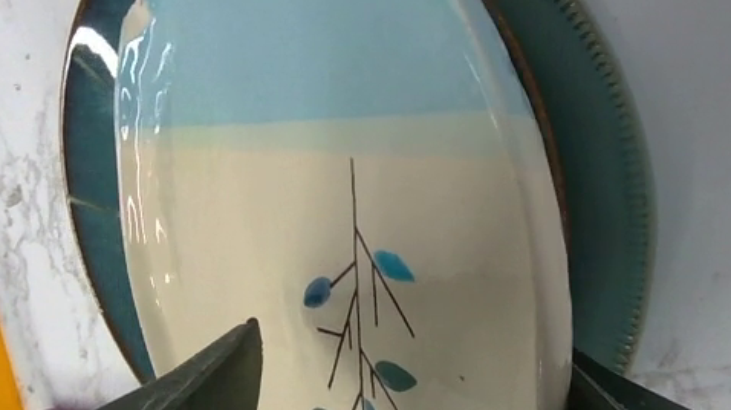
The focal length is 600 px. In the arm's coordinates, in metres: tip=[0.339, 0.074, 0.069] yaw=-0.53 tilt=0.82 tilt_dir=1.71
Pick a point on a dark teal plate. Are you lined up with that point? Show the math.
Dark teal plate: at (592, 124)
Spot straight below the gripper: (393, 337)
Gap right in the picture ≈ 0.034 m
Gap up in the picture ≈ 0.051 m
Picture right, in the arm's axes = (cos(yaw), sin(yaw)) = (cos(-0.53), sin(-0.53)) = (0.863, -0.506)
Picture up, in the arm's axes = (-sin(yaw), cos(yaw)) = (0.506, 0.863)
Move = gap right × picture right + gap up × picture up = 0.034 × (0.863, -0.506) + 0.051 × (0.506, 0.863) = (0.055, 0.027) m
New position = tip + move = (0.339, 0.074) + (0.055, 0.027) = (0.394, 0.101) m
Length of the move = √(0.055² + 0.027²) = 0.061 m
Lined up (within 0.02 m)? 0.061 ≥ 0.02, so no
